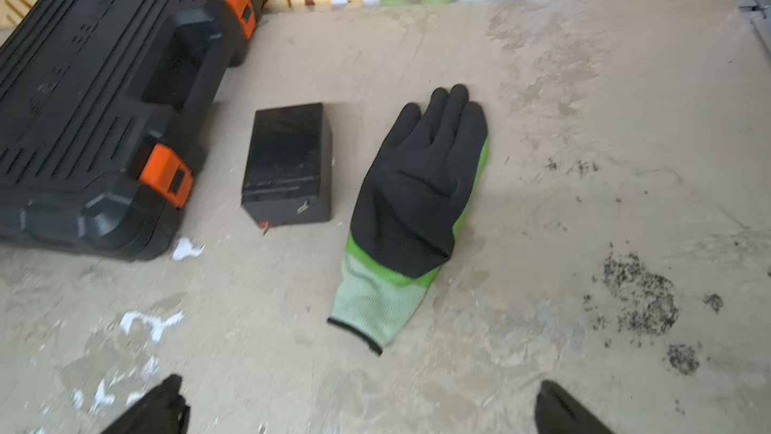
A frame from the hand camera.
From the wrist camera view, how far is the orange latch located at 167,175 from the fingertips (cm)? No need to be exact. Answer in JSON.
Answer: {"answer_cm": 30}
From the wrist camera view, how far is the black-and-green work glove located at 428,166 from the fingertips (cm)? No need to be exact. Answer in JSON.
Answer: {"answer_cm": 25}
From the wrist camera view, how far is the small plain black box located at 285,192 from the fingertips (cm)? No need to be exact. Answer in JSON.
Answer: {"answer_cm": 22}
